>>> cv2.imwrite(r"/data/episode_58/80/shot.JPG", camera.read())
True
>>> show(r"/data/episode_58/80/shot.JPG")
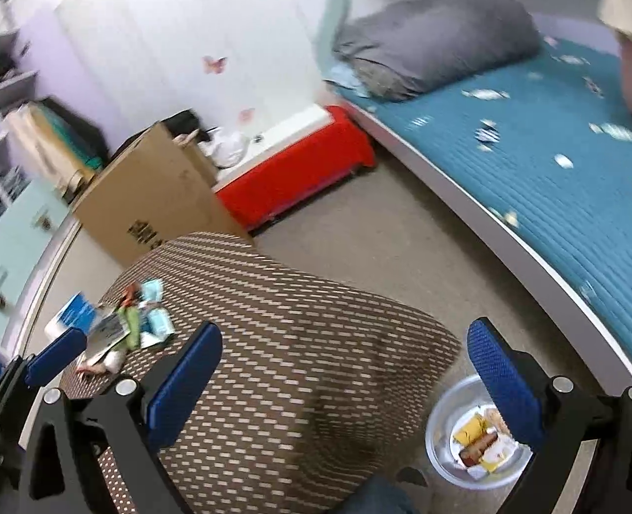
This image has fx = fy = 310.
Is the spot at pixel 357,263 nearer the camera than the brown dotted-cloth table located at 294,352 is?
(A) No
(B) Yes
(A)
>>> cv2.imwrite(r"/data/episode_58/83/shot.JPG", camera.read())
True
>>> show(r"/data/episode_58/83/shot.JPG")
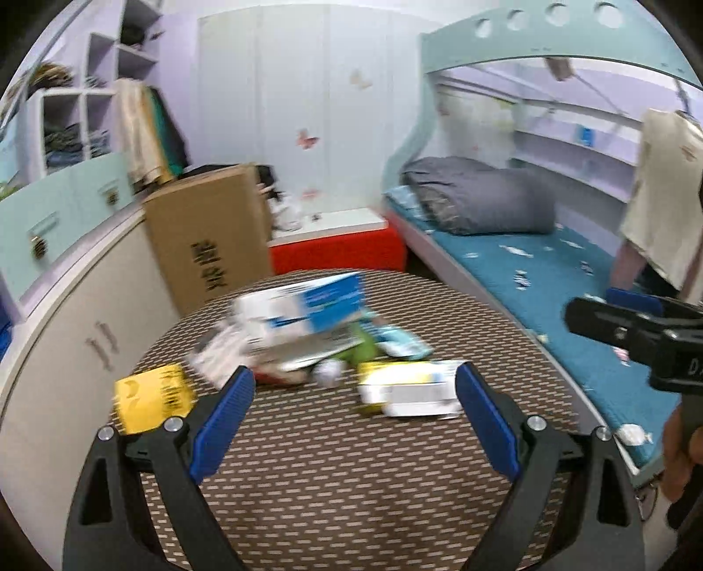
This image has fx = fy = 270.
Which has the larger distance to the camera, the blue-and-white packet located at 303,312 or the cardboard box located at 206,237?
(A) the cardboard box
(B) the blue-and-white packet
(A)
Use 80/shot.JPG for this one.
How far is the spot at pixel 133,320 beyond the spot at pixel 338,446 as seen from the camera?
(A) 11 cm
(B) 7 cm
(A)
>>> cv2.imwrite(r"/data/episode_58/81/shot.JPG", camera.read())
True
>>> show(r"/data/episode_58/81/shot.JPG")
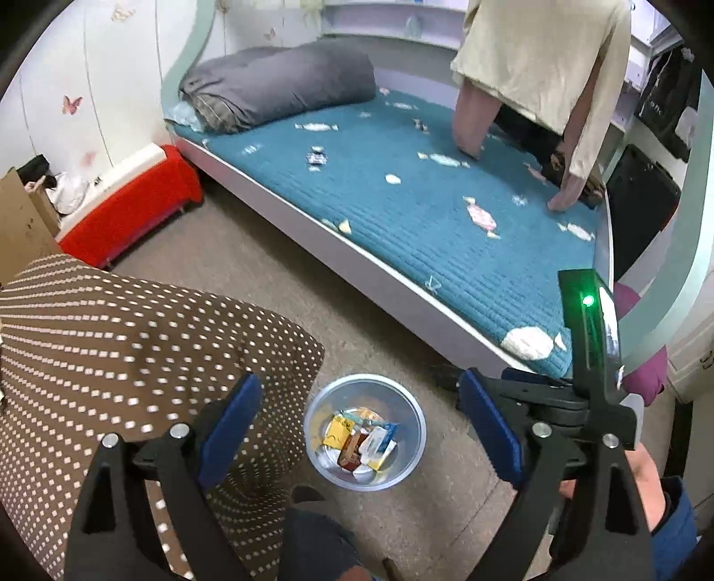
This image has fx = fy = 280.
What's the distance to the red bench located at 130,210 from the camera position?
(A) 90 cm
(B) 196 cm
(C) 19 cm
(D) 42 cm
(A)
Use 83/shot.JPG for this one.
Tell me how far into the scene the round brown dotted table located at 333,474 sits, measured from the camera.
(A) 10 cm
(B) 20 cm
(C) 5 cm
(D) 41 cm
(B)
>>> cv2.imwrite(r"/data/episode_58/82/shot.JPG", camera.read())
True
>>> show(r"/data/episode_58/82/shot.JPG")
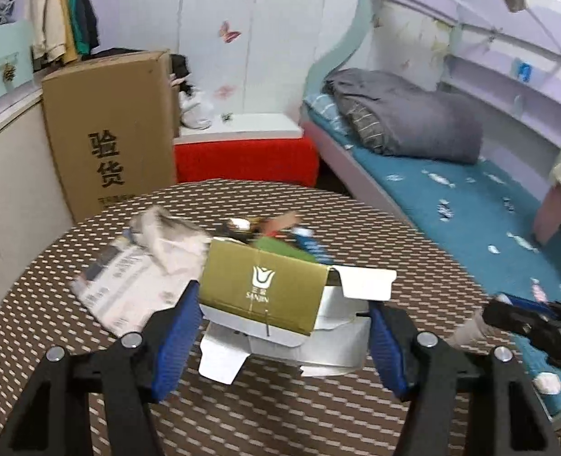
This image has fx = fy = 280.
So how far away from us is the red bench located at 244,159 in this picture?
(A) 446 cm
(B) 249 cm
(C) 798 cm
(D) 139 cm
(D)
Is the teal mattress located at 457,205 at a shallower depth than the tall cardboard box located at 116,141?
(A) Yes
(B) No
(B)
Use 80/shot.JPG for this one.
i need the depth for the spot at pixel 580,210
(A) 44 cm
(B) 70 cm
(A)
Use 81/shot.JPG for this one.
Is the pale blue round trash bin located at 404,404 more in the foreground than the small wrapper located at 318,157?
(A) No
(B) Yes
(B)
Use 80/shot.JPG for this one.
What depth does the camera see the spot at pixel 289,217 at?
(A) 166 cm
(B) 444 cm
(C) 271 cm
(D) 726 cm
(A)
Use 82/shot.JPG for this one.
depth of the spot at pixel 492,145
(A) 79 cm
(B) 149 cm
(B)
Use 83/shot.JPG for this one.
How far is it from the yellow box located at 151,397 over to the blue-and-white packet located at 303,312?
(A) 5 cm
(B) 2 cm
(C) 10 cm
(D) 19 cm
(D)
